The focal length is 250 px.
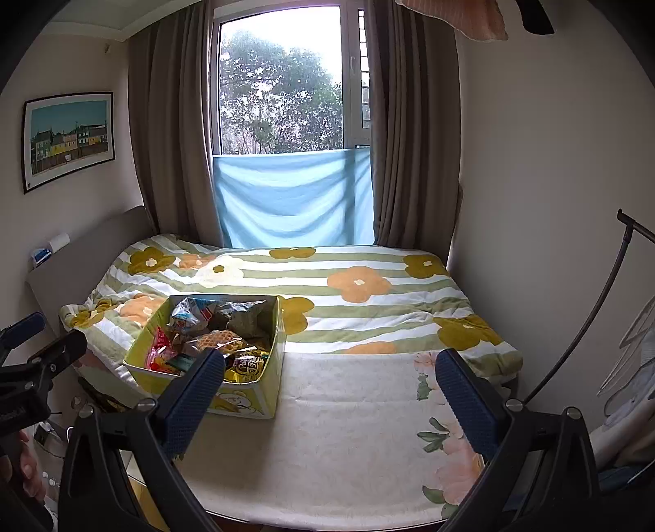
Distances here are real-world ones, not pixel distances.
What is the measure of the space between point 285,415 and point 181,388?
16.29 inches

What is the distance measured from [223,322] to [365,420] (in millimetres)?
359

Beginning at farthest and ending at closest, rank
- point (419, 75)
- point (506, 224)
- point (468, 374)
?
point (419, 75), point (506, 224), point (468, 374)

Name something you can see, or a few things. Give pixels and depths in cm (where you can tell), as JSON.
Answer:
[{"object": "yellow-green cardboard box", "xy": [262, 392], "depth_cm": 36.8}, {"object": "cream floral mat", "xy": [348, 429], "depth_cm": 40.0}, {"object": "dark metal rack", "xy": [596, 310]}]

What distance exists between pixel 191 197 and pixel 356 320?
4.457 feet

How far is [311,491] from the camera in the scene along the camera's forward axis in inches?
11.62

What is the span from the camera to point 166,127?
1174mm

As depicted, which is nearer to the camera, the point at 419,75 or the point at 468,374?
the point at 468,374

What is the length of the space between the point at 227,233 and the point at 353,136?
1.12m

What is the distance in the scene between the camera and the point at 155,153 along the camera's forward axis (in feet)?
4.07

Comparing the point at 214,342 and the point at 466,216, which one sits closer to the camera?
the point at 214,342

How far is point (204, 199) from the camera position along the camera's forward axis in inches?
58.80

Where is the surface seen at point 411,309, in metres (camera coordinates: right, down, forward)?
(0.346, 0.121, 0.994)

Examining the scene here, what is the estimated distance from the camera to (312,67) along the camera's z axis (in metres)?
1.20

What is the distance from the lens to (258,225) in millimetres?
1716

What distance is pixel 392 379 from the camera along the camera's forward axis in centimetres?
49.8

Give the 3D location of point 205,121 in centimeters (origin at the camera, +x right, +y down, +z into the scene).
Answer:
(-76.1, -99.0, 121.5)

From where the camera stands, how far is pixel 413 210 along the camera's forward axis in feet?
4.71
